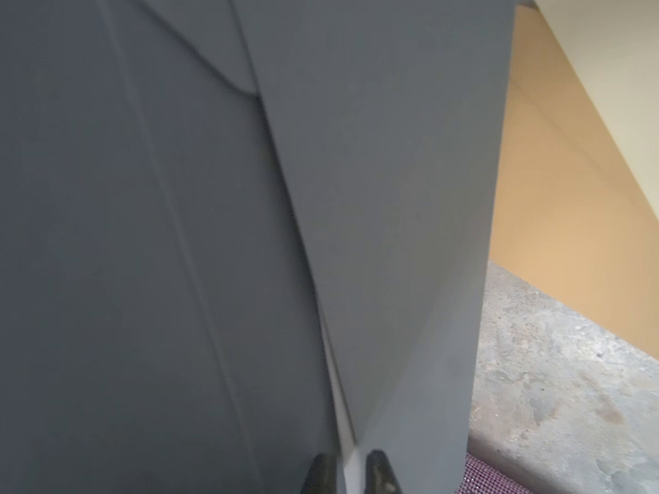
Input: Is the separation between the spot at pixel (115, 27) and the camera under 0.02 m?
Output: No
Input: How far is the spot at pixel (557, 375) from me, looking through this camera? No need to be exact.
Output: I'd say 21 cm.
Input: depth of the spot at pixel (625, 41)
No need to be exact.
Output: Its depth is about 14 cm.
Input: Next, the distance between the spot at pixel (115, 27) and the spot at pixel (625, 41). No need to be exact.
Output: I'd say 17 cm.
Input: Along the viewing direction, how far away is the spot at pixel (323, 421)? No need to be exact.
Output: It's about 10 cm away.
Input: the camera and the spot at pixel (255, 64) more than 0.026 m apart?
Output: Yes
